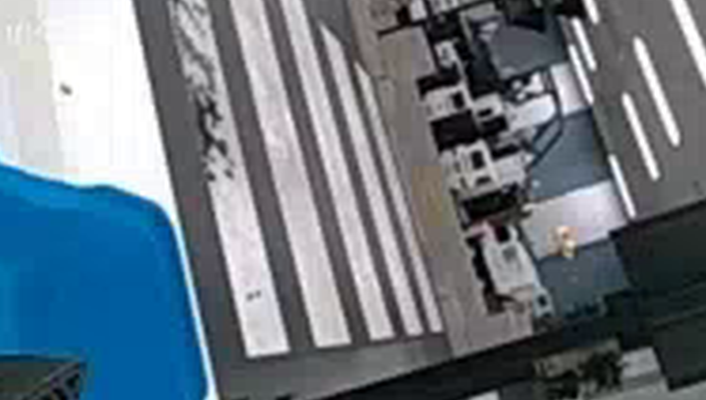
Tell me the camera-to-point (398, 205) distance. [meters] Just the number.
6.38
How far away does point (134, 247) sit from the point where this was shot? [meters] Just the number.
0.50
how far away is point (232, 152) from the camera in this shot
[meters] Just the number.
3.12
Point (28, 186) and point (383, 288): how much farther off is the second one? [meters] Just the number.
4.56
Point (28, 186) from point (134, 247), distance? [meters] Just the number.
0.11
